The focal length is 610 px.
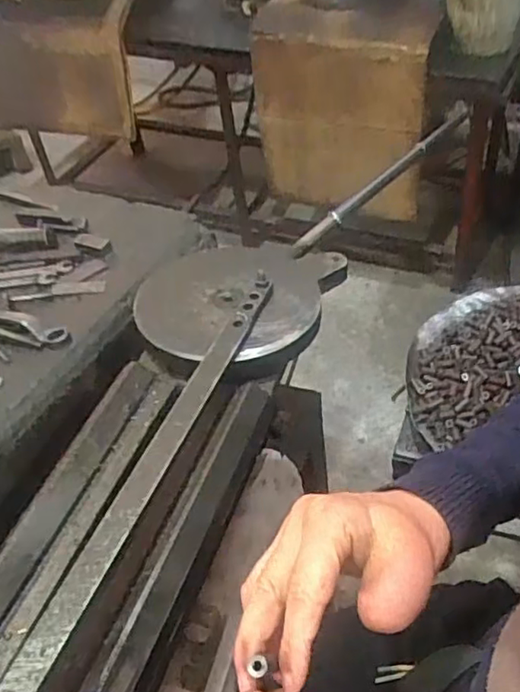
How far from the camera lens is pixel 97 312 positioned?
2.438ft

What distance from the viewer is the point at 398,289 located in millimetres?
2085

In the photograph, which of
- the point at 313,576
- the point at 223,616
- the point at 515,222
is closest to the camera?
the point at 313,576

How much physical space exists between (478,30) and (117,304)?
1.307 metres

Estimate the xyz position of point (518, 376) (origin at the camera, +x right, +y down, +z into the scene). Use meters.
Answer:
(0.324, 0.038, 0.726)

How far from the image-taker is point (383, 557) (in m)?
0.264

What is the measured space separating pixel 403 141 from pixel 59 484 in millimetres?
1505

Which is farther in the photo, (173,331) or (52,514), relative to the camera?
(173,331)

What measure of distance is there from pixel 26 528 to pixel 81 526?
4.0cm

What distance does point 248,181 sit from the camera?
8.920 feet

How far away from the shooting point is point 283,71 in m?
1.787

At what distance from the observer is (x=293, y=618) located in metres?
0.256

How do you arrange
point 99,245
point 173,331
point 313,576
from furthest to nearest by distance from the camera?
point 99,245 > point 173,331 > point 313,576

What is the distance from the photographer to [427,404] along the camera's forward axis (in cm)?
73.5

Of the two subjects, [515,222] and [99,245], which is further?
[515,222]

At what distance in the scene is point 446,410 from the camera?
2.351 feet

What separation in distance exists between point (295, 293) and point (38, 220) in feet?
1.281

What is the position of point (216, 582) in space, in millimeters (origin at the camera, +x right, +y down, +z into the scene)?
(-42, 229, 569)

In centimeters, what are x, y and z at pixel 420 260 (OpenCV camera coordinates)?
(55.7, -28.0, 210.8)

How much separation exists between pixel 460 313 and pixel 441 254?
1.325 meters

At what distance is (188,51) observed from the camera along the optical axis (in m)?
1.885

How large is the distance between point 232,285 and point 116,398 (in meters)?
0.182
